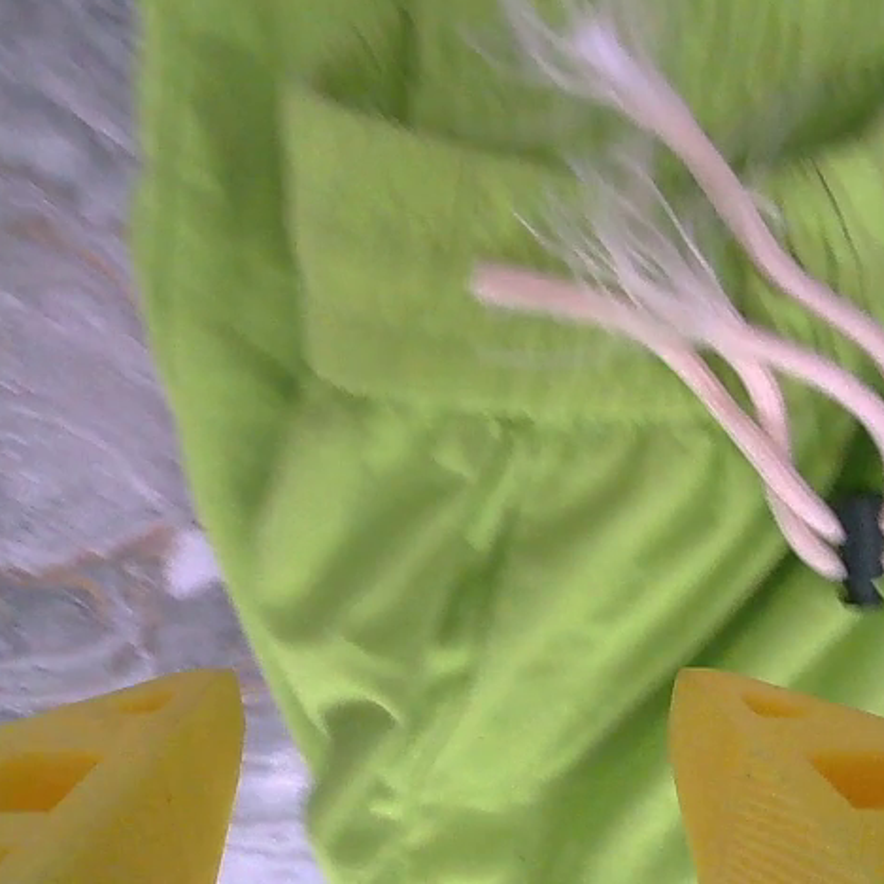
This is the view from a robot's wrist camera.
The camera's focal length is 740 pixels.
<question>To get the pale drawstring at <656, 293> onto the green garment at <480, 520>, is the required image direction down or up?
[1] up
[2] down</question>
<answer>2</answer>
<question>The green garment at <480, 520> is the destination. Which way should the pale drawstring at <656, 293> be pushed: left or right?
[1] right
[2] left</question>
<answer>2</answer>
